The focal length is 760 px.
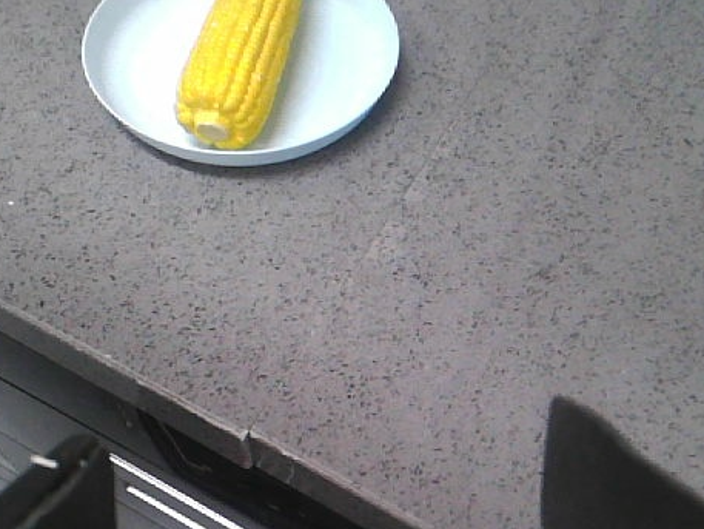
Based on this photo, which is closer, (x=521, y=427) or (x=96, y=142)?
(x=521, y=427)

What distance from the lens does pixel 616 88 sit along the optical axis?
46.4 cm

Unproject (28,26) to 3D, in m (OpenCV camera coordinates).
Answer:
(-0.201, -0.147, 0.468)

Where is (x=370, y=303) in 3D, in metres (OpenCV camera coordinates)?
(0.009, 0.019, 0.367)

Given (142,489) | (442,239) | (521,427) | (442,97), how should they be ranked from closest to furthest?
(521,427) < (442,239) < (442,97) < (142,489)

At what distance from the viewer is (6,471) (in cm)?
99.2

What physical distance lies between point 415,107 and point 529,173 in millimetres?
78

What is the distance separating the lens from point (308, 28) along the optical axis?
1.583 feet

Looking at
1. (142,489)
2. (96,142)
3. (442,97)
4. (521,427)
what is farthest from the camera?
(142,489)

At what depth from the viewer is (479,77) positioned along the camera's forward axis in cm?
46.5

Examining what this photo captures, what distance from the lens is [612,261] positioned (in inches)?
15.35

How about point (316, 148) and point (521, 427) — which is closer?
point (521, 427)

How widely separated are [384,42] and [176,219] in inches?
6.70

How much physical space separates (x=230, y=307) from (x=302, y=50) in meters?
0.190

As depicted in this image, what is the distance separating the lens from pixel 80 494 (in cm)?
9.9

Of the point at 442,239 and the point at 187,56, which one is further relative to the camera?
the point at 187,56

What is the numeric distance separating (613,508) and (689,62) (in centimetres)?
45.1

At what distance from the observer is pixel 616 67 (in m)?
0.476

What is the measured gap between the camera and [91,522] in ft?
0.336

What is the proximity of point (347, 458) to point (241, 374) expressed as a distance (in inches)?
2.43

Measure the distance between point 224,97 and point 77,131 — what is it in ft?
0.307

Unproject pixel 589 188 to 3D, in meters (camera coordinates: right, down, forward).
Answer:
(0.128, -0.041, 0.417)

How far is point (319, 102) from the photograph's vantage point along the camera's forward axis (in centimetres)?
44.4
